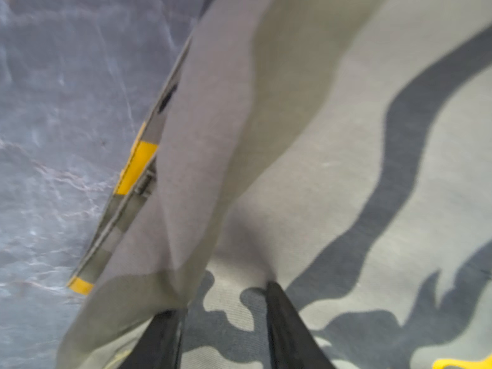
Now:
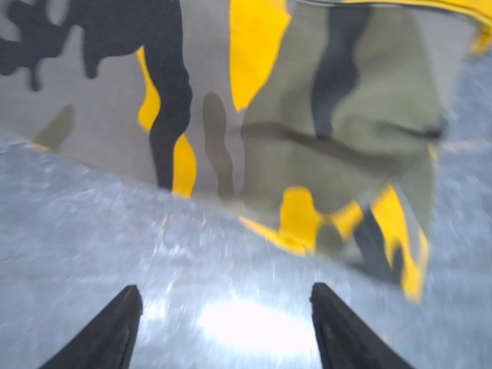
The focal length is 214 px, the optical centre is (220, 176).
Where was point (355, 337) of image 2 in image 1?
on the gripper
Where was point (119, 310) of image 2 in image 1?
on the gripper
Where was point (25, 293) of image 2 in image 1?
out of view
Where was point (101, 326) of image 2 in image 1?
on the gripper
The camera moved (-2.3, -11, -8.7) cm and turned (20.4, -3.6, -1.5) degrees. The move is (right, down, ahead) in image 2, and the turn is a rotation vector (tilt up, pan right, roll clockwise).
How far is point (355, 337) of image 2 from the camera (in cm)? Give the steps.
Match in image 1: it moves with the camera, so can't triangulate
Depth ≈ 6.5 cm
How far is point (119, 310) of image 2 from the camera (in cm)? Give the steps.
Match in image 1: it moves with the camera, so can't triangulate
Depth ≈ 7.7 cm
